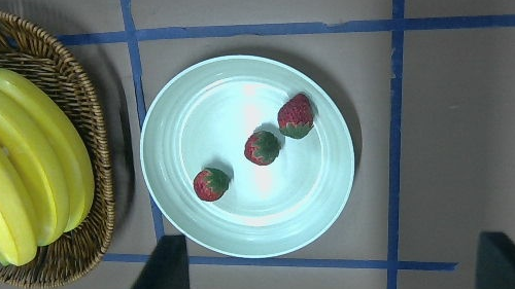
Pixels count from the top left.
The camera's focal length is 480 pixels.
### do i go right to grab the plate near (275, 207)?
Nope.

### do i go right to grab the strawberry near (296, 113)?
Nope.

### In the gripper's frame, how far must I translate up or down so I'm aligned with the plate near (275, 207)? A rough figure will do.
Down: 0.10 m.

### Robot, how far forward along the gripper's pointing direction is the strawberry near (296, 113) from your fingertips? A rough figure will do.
Roughly 0.25 m.

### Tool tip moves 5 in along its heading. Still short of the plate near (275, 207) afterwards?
Yep.

